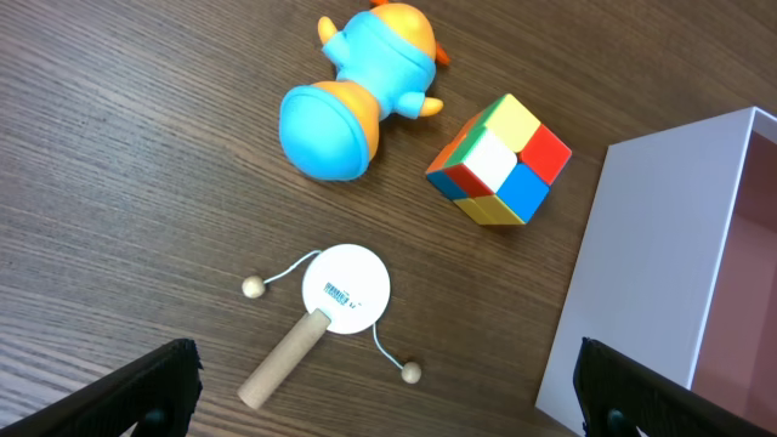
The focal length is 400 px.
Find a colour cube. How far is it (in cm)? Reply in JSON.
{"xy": [494, 170], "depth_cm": 20.2}
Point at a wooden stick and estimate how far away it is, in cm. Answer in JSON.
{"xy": [308, 329], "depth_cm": 21.0}
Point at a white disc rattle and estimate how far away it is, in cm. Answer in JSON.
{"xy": [346, 284], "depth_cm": 22.1}
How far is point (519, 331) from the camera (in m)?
0.259
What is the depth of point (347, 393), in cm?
22.8
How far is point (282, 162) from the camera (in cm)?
22.4
